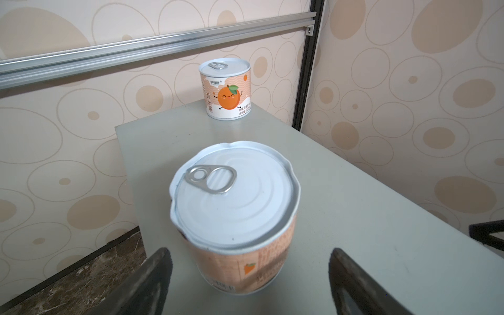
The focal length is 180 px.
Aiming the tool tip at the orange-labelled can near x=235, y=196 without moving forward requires 0in to the left and 1in up.
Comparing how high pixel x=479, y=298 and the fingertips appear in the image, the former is lower.
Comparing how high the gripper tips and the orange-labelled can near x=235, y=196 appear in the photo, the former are lower.
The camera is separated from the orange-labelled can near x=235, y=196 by 4in.
